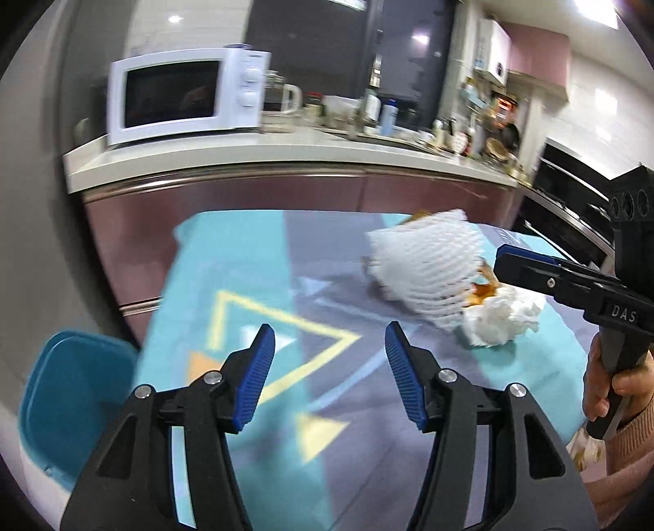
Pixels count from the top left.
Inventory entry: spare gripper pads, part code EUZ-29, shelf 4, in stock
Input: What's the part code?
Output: The part code is EUZ-29.
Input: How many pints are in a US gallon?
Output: There are 8 pints in a US gallon.
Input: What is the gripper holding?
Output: Nothing, it's empty
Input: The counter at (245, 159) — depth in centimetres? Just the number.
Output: 48.6
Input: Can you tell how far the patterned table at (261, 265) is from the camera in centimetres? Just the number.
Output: 28.0
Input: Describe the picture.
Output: A kitchen with a patterned table holding crumpled white packaging, a microwave on the counter behind it, and a hand holding a second black gripper on the right.
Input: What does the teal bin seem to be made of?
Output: Plastic
